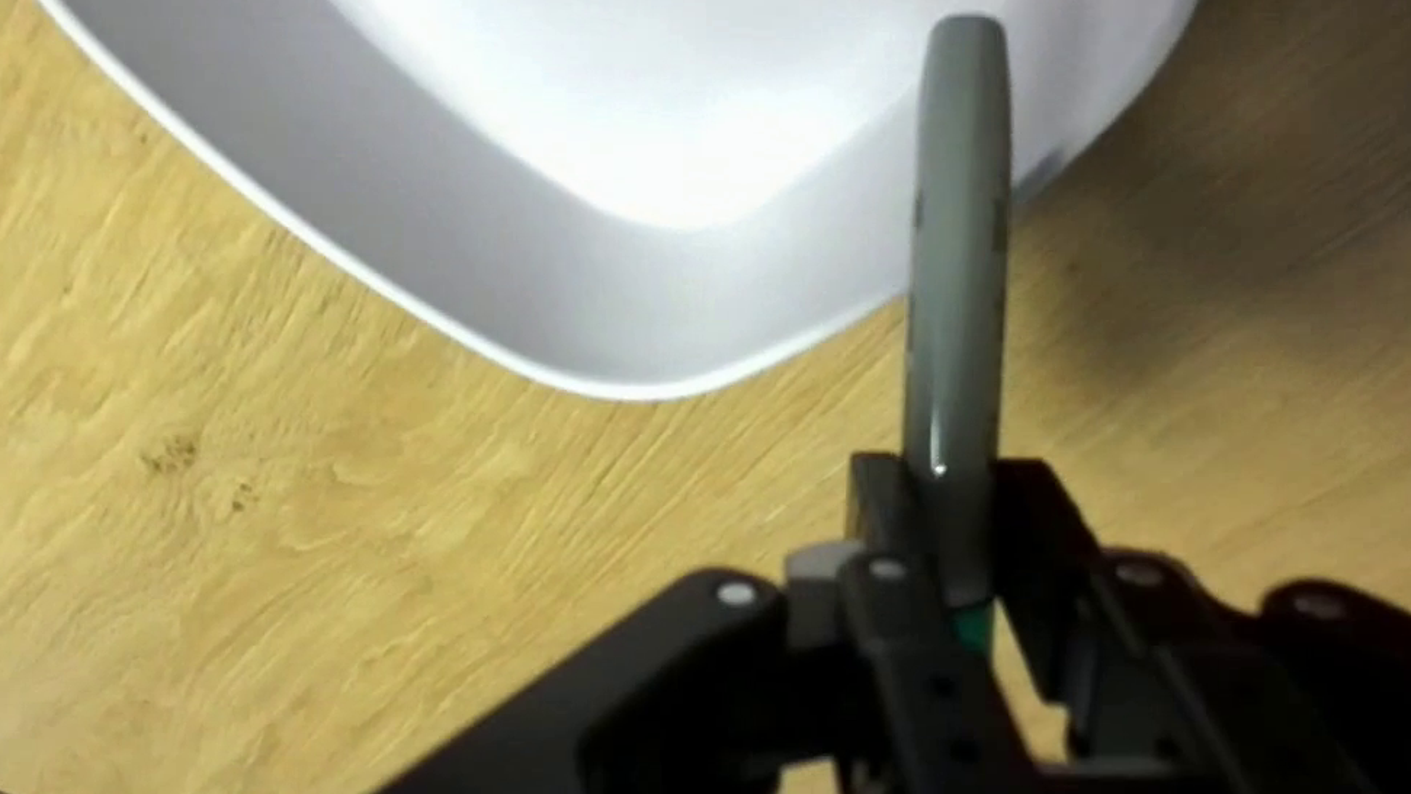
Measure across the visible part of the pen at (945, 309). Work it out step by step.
Actual size ≈ 1.4 cm
Endpoints: (908, 308), (1005, 312)
Size in the image = √((1005 - 908)² + (312 - 308)²) = 97 px
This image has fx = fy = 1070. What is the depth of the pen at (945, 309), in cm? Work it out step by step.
Depth = focal length × actual size / size in the image = 1070 × 1.4 / 97 = 15.4 cm
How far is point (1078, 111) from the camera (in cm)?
17.9
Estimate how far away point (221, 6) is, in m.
0.214
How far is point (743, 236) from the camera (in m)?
0.248
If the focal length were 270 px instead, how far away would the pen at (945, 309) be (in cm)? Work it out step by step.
Depth = focal length × actual size / size in the image = 270 × 1.4 / 97 = 3.9 cm
